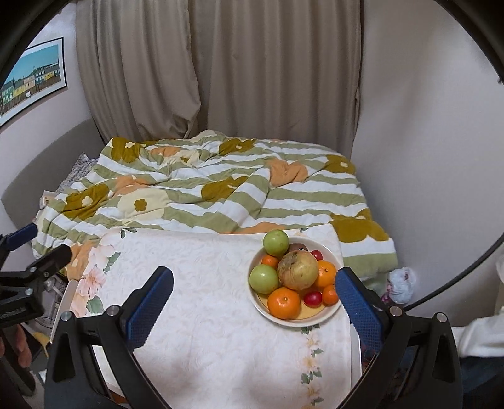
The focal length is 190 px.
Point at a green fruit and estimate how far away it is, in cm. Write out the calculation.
Position in the image: (275, 242)
Edges: (263, 237), (288, 247)
Size in the image = sqrt((288 - 263)^2 + (247 - 237)^2) = 27 px
Real size: about 5.2 cm
Distance = focal length * real size / size in the image = 190 * 5.2 / 27 = 36.6 cm
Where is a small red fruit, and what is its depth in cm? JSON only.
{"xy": [312, 300], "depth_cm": 31.9}
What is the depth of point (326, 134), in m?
1.331
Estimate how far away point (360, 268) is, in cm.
52.3
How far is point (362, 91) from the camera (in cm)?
92.7
